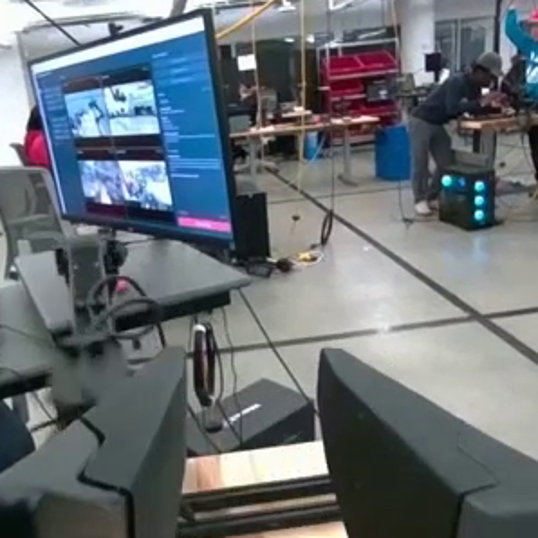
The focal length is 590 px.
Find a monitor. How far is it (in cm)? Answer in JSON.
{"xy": [130, 105], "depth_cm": 119.5}
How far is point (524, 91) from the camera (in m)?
4.682
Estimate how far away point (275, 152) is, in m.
6.572
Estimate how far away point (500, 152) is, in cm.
546.5
